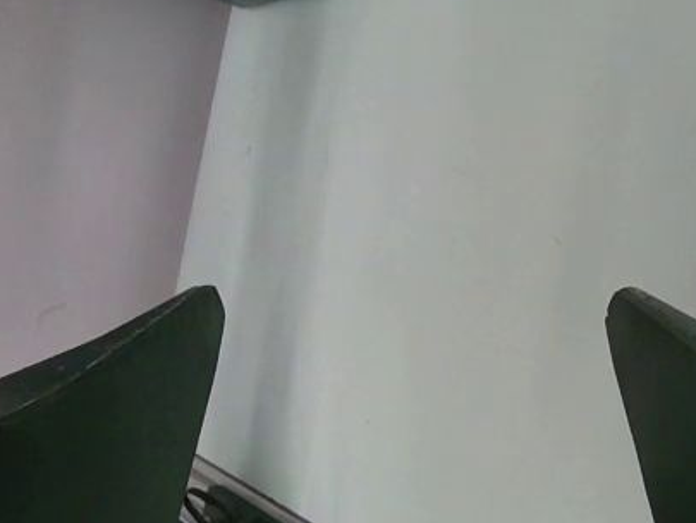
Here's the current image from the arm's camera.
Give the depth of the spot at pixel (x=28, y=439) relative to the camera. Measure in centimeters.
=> Roughly 8.4 centimeters.
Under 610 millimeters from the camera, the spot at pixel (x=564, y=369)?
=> yes
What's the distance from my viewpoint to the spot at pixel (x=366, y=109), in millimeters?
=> The camera is 601 millimeters from the spot at pixel (x=366, y=109).
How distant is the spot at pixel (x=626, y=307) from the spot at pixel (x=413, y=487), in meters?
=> Somewhere around 0.395 meters.
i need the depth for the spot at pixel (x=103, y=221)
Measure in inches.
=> Looks like 31.6 inches.
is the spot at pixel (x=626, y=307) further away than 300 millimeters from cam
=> no
